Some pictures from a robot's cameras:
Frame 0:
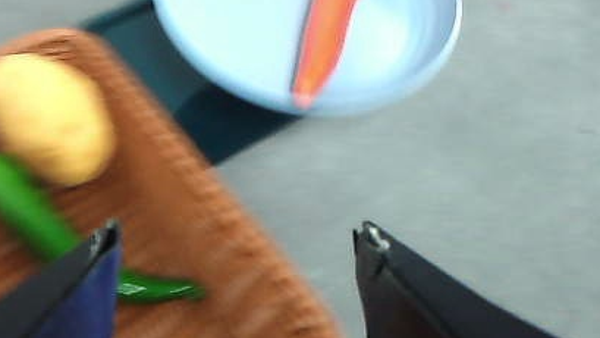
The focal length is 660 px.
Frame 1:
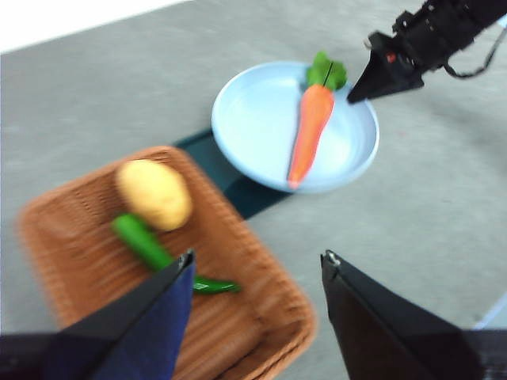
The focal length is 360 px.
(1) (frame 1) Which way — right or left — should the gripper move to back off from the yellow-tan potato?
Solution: Right
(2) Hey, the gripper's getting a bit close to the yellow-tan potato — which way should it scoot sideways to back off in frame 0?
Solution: Right
